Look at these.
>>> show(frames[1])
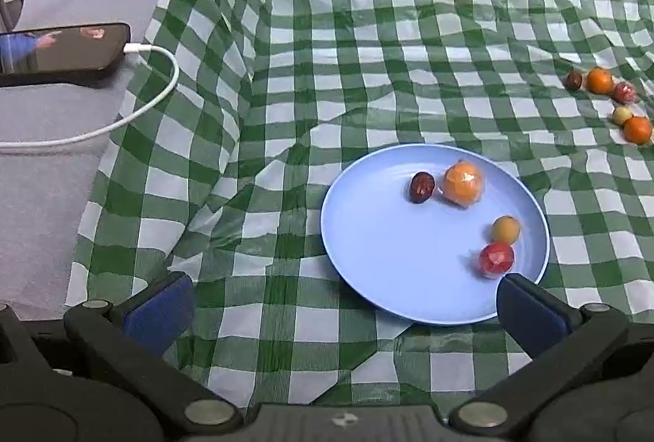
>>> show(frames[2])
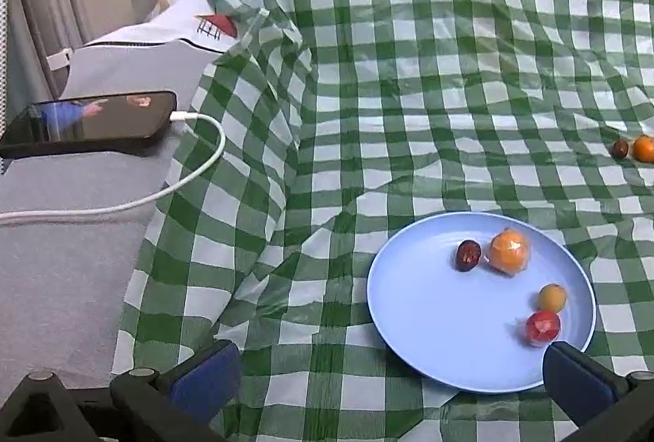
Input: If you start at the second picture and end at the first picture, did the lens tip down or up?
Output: Down
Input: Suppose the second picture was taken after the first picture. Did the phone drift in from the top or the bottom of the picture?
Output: The top
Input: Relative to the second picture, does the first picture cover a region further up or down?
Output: Down
